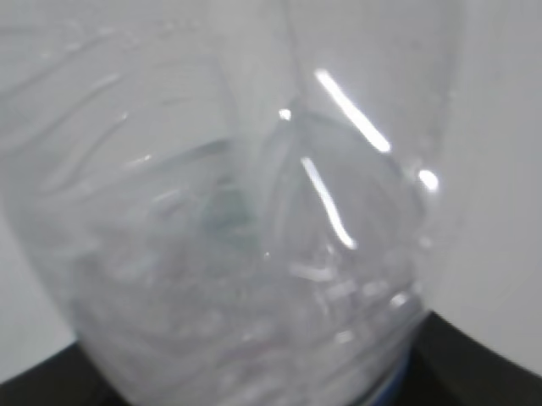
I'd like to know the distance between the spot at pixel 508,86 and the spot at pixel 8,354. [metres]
0.373

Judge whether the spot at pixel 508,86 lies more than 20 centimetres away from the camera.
Yes

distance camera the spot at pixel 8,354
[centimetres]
25.4

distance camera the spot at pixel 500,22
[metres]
0.318

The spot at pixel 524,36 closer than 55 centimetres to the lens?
Yes

